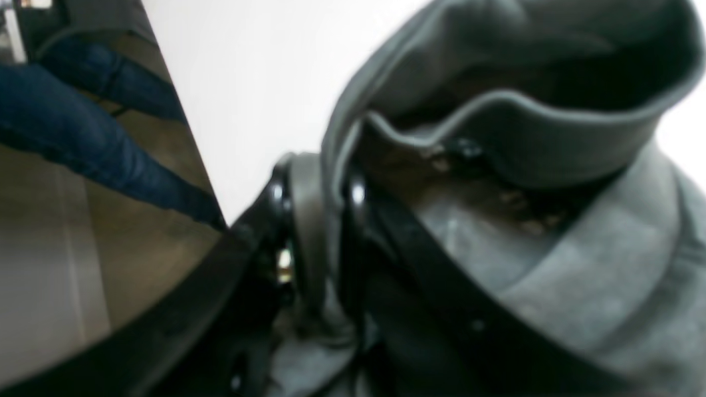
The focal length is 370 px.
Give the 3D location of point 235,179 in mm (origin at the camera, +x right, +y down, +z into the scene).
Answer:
(-74, -12, 224)

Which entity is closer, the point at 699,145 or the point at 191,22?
the point at 699,145

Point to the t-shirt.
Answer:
(535, 132)

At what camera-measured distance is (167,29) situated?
0.277 meters

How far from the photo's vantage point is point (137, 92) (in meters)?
0.875

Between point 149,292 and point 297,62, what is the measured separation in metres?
1.246

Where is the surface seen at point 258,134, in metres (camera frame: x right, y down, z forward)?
(-0.059, -0.039, 0.223)

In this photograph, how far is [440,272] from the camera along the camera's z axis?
71 mm

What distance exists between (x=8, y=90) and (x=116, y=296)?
35.87 inches

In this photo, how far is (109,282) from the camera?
1271 millimetres

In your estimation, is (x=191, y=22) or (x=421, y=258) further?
(x=191, y=22)

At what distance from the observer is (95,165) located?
0.723 metres

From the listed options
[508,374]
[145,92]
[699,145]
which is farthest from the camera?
[145,92]

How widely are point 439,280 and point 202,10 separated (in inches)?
11.03

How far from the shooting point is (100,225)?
1.347 metres

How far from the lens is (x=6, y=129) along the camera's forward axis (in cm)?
58.1

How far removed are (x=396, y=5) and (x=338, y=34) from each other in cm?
3.6

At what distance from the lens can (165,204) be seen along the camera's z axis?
902mm
